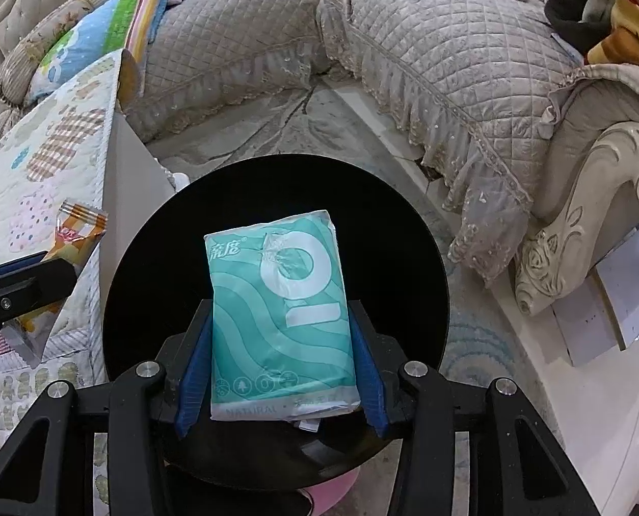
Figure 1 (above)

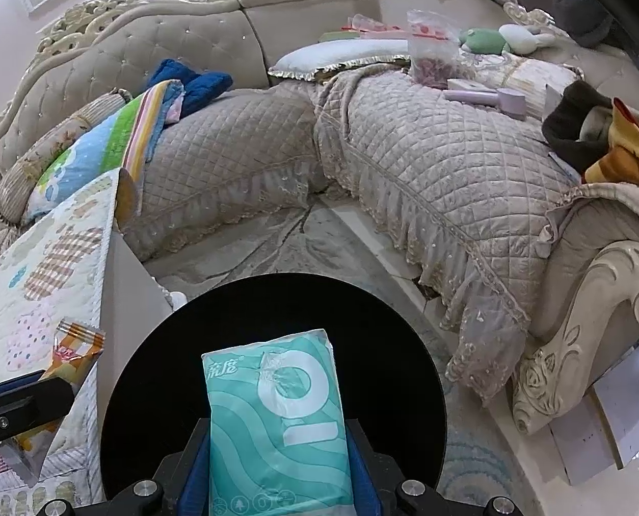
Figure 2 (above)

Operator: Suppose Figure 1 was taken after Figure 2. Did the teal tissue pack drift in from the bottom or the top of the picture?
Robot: The bottom
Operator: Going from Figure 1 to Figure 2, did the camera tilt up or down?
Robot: Up
